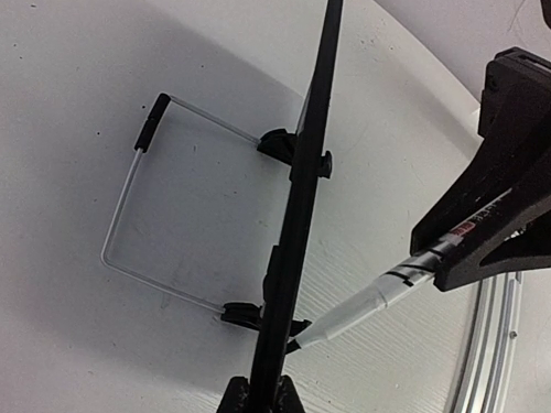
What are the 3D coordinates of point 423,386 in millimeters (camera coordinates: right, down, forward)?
(153, 184, 336)

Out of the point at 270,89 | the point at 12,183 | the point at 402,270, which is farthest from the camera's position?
the point at 270,89

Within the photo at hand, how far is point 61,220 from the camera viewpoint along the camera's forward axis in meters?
0.240

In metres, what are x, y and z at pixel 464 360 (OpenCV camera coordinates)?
(0.220, 0.179, 0.374)

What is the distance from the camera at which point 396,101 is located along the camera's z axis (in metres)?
0.483

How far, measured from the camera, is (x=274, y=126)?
0.363m

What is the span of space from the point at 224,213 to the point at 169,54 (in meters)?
0.169

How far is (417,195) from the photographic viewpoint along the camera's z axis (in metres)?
0.429

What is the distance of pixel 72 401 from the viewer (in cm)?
20.0

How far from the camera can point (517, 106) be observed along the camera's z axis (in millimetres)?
120

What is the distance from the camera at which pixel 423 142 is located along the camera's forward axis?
0.479 metres

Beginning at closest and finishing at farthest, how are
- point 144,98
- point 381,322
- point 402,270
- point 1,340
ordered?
point 402,270 → point 1,340 → point 144,98 → point 381,322

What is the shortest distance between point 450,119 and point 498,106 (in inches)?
17.53

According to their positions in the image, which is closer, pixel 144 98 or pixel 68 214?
pixel 68 214

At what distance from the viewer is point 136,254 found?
259 mm

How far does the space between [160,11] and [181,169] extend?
191 millimetres

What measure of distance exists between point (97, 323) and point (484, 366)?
0.410 meters

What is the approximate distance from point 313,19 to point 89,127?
1.120 feet

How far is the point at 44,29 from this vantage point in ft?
0.924

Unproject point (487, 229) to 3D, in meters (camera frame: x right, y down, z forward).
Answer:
(0.067, 0.008, 0.106)

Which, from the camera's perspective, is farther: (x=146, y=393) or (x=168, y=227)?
(x=168, y=227)

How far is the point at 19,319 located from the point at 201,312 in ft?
0.433

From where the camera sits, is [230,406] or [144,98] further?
[144,98]
